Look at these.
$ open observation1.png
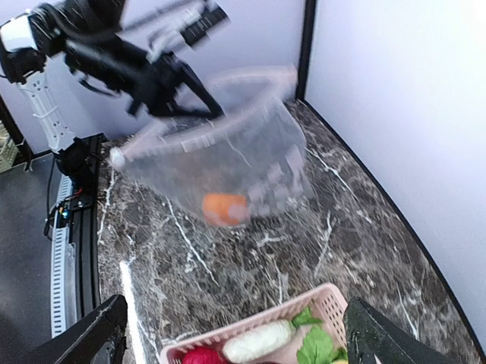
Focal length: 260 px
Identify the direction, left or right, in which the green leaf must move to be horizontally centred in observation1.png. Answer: Left
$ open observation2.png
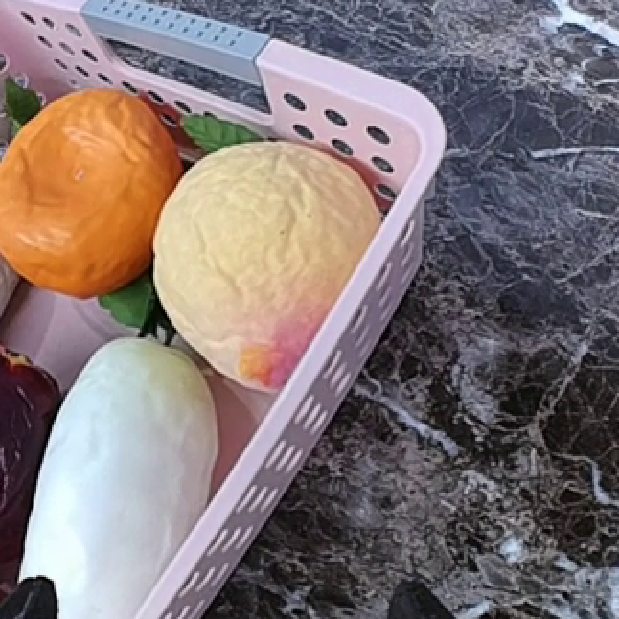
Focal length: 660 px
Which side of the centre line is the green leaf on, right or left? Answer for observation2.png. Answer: Left
